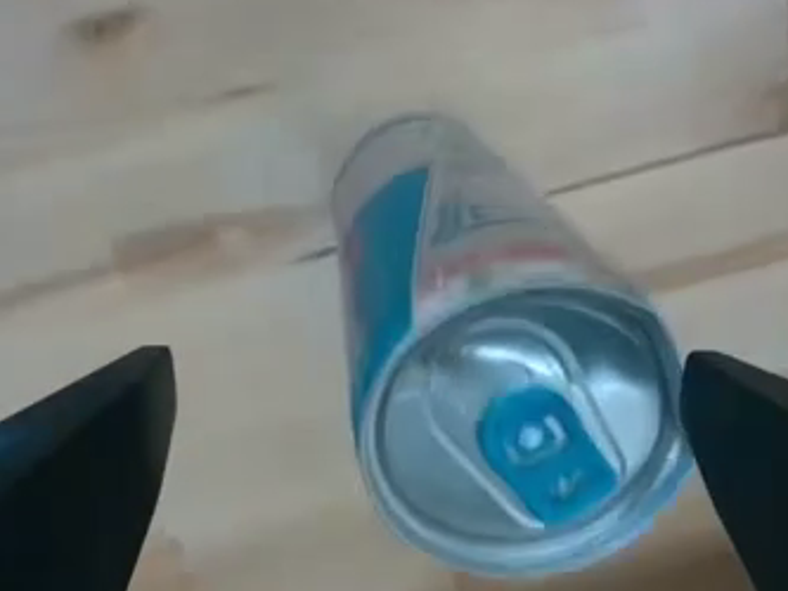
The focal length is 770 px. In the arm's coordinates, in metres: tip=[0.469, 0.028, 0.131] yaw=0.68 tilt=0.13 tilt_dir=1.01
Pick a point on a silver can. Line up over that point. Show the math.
Silver can: at (514, 360)
Where the gripper would land: (432, 380)
Offset right in the picture ≈ 0.012 m
Offset up in the picture ≈ 0.002 m
Picture right, in the arm's axes = (cos(yaw), sin(yaw)) = (cos(0.68), sin(0.68)) = (0.778, 0.629)
Picture up, in the arm's axes = (-sin(yaw), cos(yaw)) = (-0.629, 0.778)
Move = offset right × picture right + offset up × picture up = 0.012 × (0.778, 0.629) + 0.002 × (-0.629, 0.778) = (0.008, 0.009) m
New position = tip + move = (0.469, 0.028) + (0.008, 0.009) = (0.477, 0.037) m
Distance to move = √(0.008² + 0.009²) = 0.012 m
Lined up before moving (within 0.02 m)? 0.012 < 0.02, so yes
